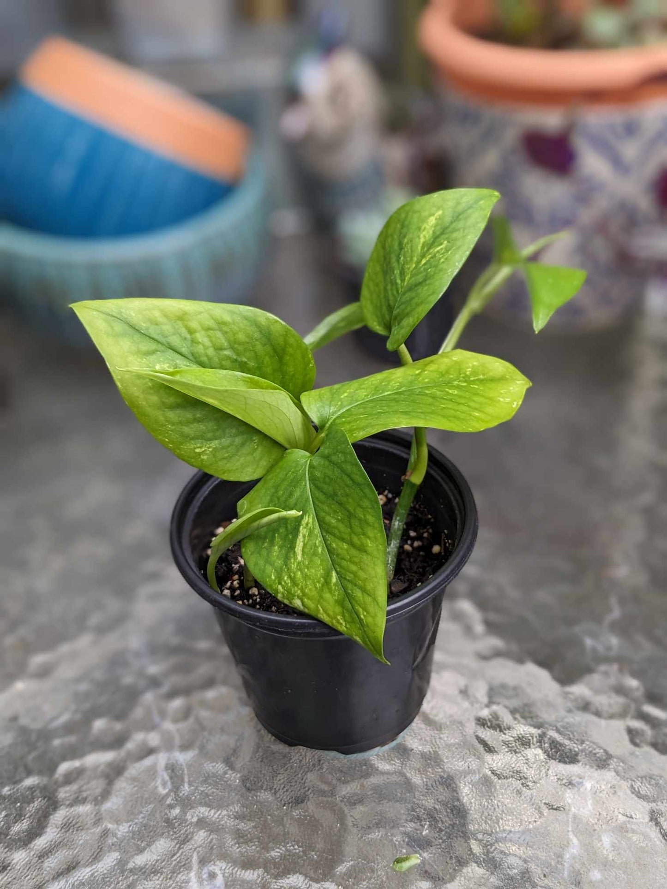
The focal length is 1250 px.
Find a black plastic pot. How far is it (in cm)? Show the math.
Position in the image: (317, 654)
Endpoints: (299, 742), (384, 433)
Apparent span = sqrt((384 - 299)^2 + (742 - 433)^2) = 320 px
Physical span ≈ 11.8 cm
Distance from the camera = focal length * physical span / apparent span = 1250 * 11.8 / 320 = 46.1 cm
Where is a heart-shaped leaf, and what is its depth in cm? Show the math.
Position in the image: (198, 349)
Endpoints: (79, 302), (284, 451)
Apparent span = sqrt((284 - 79)^2 + (451 - 302)^2) = 253 px
Physical span ≈ 8.3 cm
Distance from the camera = focal length * physical span / apparent span = 1250 * 8.3 / 253 = 41.0 cm
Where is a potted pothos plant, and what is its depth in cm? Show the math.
Position in the image: (327, 468)
Endpoints: (286, 740), (402, 206)
Apparent span = sqrt((402 - 286)^2 + (740 - 206)^2) = 546 px
Physical span ≈ 18.1 cm
Distance from the camera = focal length * physical span / apparent span = 1250 * 18.1 / 546 = 41.4 cm
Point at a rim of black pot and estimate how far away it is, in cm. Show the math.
Position in the image: (306, 621)
Endpoints: (178, 568), (477, 528)
Apparent span = sqrt((477 - 178)^2 + (568 - 528)^2) = 302 px
Physical span ≈ 10.4 cm
Distance from the camera = focal length * physical span / apparent span = 1250 * 10.4 / 302 = 43.0 cm
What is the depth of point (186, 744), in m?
0.508
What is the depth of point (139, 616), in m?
0.571
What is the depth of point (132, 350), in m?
0.397
